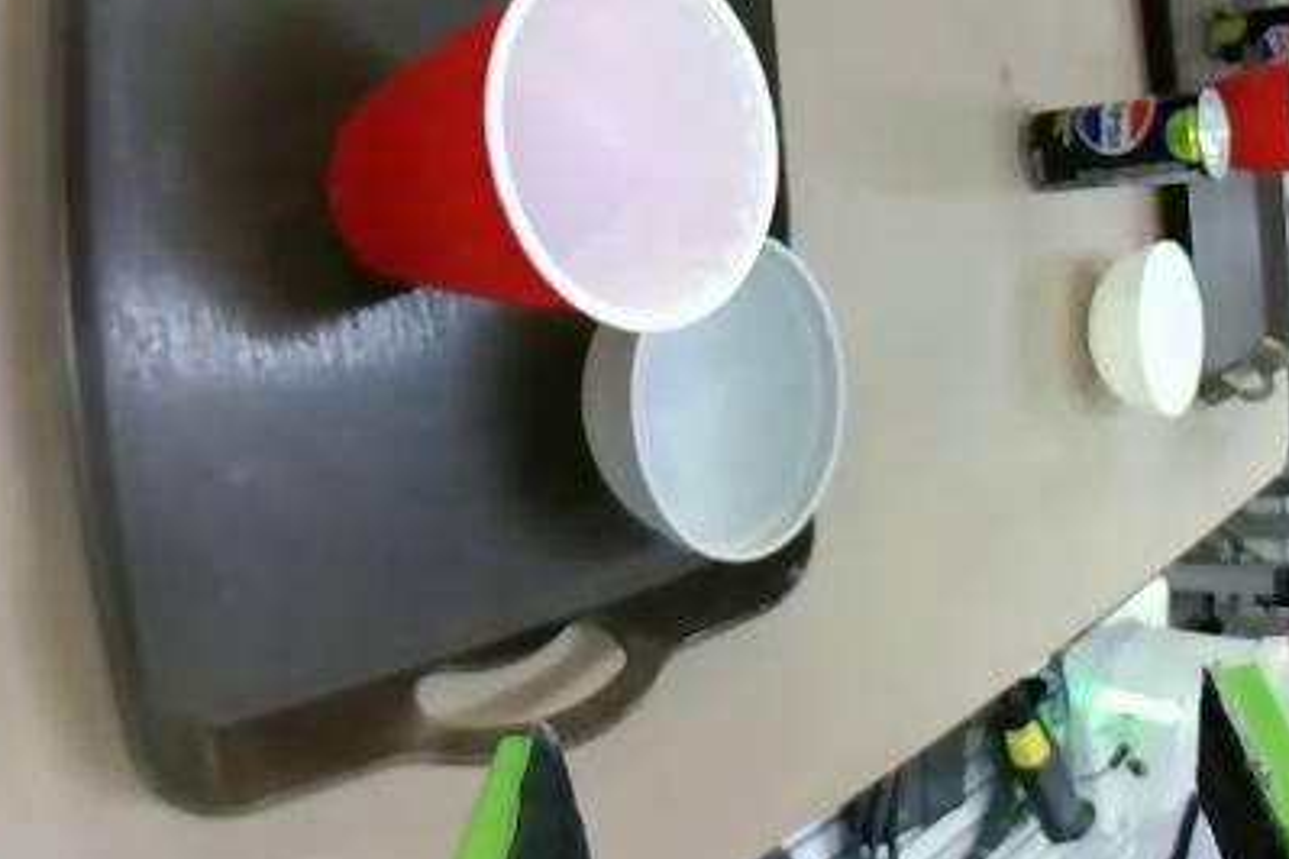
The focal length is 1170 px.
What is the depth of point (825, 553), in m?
0.542
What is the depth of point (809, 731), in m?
0.522
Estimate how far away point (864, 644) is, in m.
0.558
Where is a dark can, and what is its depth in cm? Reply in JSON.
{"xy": [1125, 140], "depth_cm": 65.8}
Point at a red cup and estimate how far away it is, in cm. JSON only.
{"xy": [1280, 117], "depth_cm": 64.0}
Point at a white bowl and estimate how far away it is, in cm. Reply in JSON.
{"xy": [715, 418], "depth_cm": 44.2}
